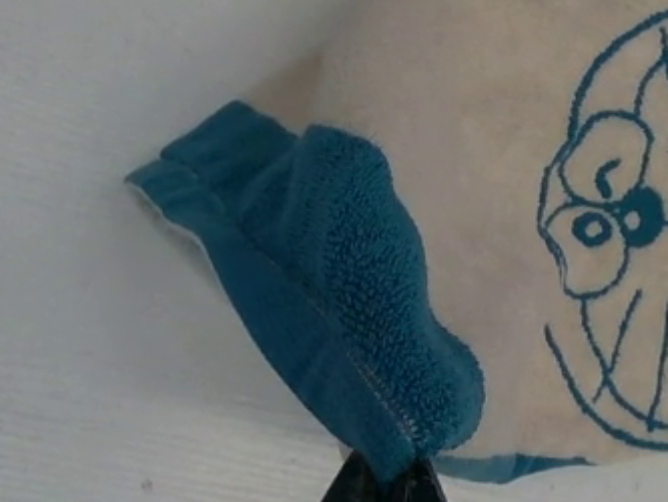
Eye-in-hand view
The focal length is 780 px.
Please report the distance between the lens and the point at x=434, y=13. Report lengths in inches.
around 13.2in

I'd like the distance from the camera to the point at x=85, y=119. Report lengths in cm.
around 32.1cm

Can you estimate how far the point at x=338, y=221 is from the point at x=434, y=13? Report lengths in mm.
around 196mm

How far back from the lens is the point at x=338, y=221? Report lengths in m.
around 0.169m

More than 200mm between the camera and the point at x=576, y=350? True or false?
true

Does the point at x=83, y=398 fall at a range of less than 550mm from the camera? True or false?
true

